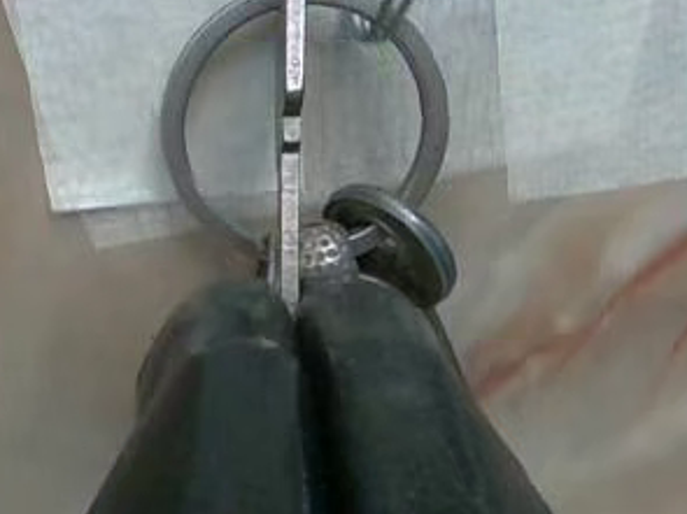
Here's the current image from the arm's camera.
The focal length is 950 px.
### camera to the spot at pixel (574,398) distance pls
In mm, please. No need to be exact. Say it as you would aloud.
one hundred seventy-seven millimetres

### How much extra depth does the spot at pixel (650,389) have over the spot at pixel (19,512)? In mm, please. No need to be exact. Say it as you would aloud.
forty-one millimetres

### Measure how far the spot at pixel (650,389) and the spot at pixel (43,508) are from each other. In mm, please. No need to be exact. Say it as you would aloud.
one hundred thirteen millimetres

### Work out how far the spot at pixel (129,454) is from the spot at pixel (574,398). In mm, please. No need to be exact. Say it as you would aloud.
one hundred twenty-three millimetres

